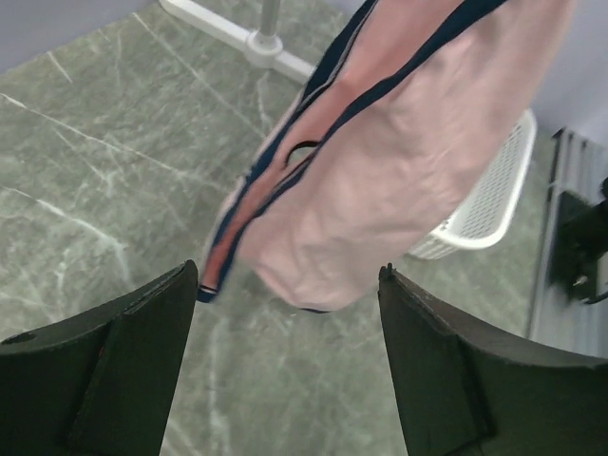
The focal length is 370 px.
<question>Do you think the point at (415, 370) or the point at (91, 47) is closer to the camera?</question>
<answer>The point at (415, 370).</answer>
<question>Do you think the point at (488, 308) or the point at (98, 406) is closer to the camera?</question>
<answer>The point at (98, 406).</answer>
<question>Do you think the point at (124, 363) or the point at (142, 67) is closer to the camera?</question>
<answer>The point at (124, 363).</answer>
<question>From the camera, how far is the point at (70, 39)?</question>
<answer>~19.6 in.</answer>
